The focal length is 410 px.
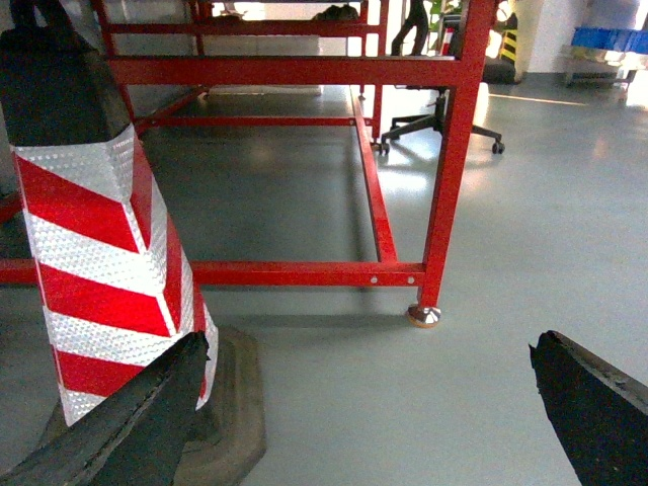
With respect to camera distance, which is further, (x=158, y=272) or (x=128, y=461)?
(x=158, y=272)

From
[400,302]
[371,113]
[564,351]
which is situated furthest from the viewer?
[371,113]

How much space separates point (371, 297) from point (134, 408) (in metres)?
0.962

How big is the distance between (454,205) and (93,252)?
2.004 feet

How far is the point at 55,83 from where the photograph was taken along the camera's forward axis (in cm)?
41.2

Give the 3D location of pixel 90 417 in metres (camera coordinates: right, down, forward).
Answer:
(-0.042, 0.029, 0.070)

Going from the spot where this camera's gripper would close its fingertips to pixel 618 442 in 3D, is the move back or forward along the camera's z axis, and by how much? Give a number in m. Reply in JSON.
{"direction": "back", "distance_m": 0.026}

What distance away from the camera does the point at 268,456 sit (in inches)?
26.27

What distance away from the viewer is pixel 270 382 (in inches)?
31.33

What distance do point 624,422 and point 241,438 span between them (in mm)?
683

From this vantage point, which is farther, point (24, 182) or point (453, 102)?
point (453, 102)

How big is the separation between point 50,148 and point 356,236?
0.929m

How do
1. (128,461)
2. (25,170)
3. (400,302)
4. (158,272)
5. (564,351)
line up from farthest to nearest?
(400,302) → (158,272) → (25,170) → (564,351) → (128,461)

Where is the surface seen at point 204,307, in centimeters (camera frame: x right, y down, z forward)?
(-22.9, 10.1, 73.2)

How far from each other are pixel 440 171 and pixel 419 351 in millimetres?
382

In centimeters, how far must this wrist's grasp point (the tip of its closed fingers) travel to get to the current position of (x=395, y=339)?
82.5

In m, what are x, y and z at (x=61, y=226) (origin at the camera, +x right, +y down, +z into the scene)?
(-0.313, -0.029, 0.468)

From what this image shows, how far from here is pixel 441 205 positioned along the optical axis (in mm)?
780

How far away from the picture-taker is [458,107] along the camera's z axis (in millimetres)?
673

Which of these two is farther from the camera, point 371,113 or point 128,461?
point 371,113

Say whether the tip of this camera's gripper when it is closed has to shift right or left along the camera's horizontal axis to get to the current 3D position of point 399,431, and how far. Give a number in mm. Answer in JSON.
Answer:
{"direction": "right", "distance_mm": 111}

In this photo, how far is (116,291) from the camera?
0.513 metres

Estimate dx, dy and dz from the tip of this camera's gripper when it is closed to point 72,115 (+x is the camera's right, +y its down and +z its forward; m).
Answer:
(-0.283, -0.166, 0.325)

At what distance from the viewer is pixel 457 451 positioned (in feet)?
2.225

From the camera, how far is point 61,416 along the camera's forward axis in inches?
27.25

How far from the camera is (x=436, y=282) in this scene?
0.882 metres

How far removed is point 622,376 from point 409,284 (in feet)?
2.655
